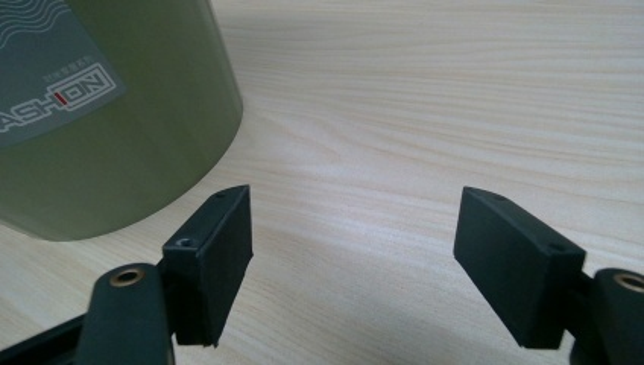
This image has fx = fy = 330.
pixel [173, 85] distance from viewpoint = 6.0 in
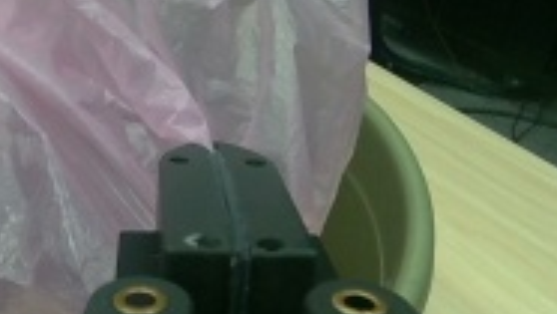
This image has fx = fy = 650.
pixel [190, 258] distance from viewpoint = 3.1 in
